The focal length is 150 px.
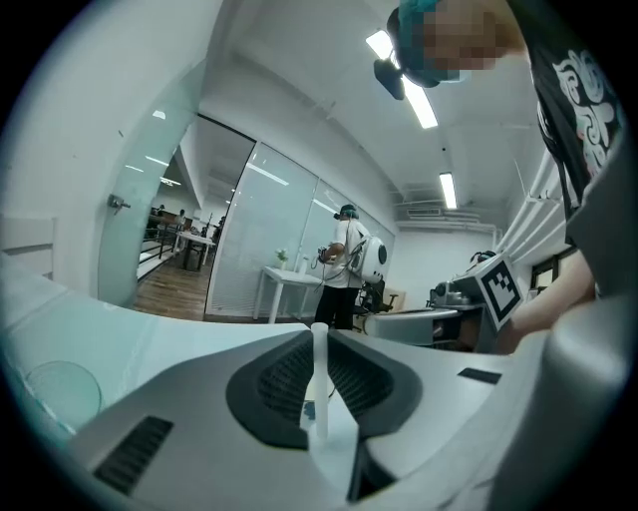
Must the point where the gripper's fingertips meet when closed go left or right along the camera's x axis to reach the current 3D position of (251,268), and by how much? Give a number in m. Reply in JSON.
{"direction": "left", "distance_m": 0.855}

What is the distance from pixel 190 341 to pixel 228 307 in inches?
69.57

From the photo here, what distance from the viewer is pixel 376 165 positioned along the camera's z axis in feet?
10.017

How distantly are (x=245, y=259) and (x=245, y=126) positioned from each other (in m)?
1.767

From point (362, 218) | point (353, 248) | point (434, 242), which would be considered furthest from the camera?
point (434, 242)

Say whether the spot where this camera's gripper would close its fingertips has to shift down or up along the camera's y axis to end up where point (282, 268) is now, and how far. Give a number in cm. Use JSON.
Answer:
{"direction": "down", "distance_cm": 14.7}

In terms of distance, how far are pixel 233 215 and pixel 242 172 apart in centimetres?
55.2

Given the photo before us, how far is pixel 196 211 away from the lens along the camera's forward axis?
3.236 meters

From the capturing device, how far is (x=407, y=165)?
2.612 meters

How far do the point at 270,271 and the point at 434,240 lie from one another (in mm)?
4580

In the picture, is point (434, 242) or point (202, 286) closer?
point (202, 286)

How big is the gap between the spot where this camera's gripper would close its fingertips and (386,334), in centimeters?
7.3

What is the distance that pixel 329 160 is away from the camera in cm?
243.3

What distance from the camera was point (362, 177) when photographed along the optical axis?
306.3 centimetres

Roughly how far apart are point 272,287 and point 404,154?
3.337 meters

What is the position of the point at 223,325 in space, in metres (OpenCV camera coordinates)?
(-0.247, 0.190, 0.337)

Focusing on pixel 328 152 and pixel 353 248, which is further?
pixel 328 152

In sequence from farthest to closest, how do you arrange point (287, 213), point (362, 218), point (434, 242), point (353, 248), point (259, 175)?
point (434, 242) > point (362, 218) > point (287, 213) > point (259, 175) > point (353, 248)

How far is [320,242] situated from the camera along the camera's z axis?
2483 millimetres

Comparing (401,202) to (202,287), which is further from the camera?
(401,202)

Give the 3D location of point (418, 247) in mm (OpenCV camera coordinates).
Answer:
(3070, -207, 4094)

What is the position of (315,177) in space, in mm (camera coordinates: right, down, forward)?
(-34, -1244, 2283)

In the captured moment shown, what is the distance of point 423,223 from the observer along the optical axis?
3.717 meters

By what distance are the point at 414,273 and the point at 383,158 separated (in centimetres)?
327.8

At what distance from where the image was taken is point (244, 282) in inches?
70.79

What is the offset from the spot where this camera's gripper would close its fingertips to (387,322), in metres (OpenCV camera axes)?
(0.062, 0.017, 0.026)

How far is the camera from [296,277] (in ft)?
5.549
